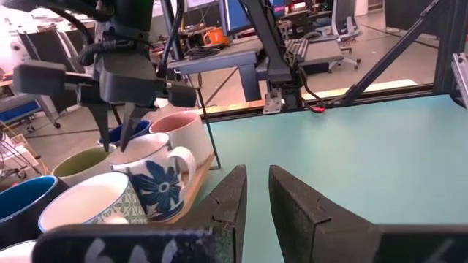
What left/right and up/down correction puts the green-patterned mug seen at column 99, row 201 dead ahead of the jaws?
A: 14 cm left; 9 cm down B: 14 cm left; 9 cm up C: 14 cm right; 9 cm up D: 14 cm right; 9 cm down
A: 14 cm left; 9 cm down
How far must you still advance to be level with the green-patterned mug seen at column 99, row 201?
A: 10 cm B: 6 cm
A: 10 cm
